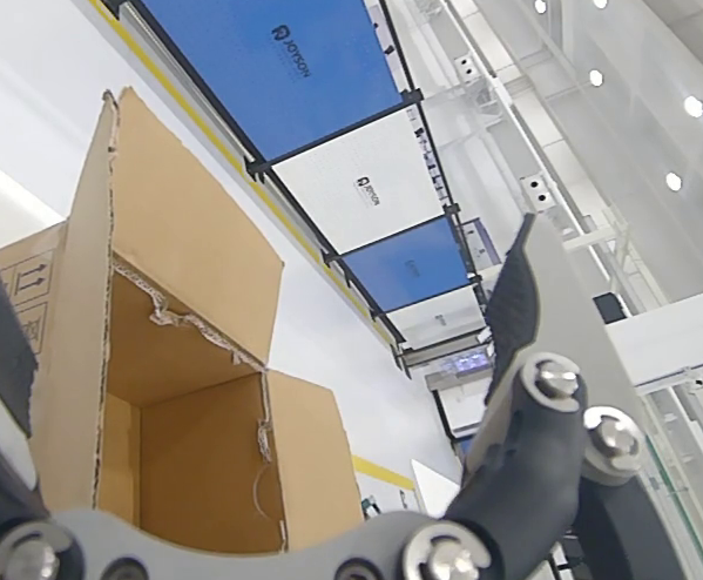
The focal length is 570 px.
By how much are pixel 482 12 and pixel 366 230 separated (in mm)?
5805

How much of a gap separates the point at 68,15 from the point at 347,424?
276.2 cm

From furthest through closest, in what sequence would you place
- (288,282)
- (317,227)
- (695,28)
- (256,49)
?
(695,28)
(317,227)
(288,282)
(256,49)

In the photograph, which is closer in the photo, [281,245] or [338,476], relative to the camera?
[338,476]

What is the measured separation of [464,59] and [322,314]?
5481mm

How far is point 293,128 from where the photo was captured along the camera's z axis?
3160mm

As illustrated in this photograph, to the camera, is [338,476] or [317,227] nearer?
[338,476]

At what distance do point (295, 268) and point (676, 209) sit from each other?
21.340 ft

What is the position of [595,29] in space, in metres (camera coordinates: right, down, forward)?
(3.398, -3.598, 7.907)

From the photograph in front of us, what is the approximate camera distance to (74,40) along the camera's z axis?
1.830 meters

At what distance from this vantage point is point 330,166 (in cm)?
352.9

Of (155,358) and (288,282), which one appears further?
(288,282)

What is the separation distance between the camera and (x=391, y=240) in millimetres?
4455

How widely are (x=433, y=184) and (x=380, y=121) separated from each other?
81.0 centimetres

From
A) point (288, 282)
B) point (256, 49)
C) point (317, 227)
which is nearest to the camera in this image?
point (256, 49)

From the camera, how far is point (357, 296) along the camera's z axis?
5.139 m

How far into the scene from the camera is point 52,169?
1528 millimetres

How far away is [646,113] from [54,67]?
8.249 meters

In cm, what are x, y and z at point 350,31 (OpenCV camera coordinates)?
(1.4, -127.4, 266.0)

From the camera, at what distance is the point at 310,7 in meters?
2.488

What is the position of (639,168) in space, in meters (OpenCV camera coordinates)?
(3.924, -1.691, 8.257)

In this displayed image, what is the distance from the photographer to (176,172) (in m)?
0.440

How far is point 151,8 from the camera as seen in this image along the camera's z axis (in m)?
2.290
